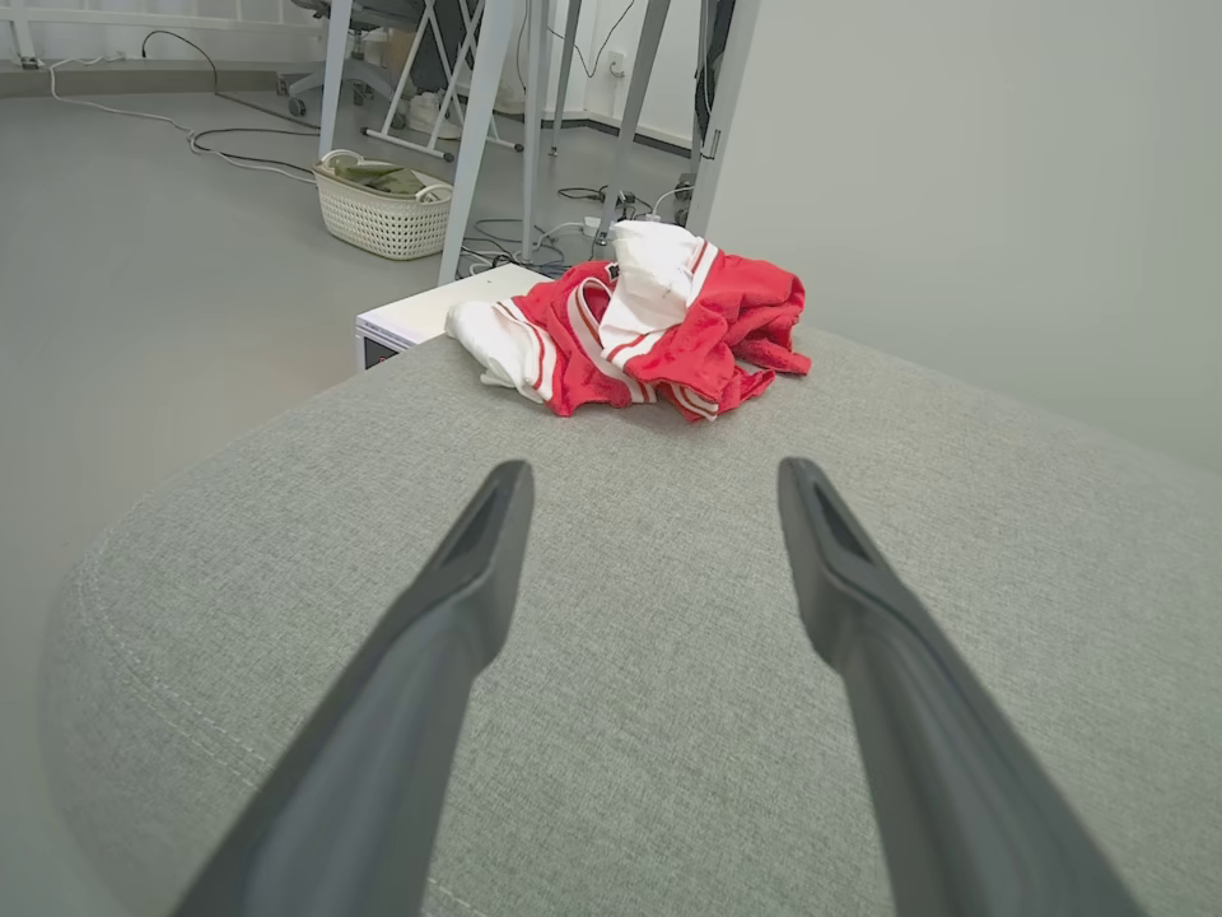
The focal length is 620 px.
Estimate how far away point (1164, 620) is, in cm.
28.4
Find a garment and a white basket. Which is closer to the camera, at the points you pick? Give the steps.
Garment: at (629, 333), depth ≈ 35.9 cm
White basket: at (386, 224), depth ≈ 132.8 cm
Compare the depths: 35.9 < 132.8
Closer to the camera: garment
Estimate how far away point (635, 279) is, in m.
0.359
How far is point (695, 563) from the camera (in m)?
0.275
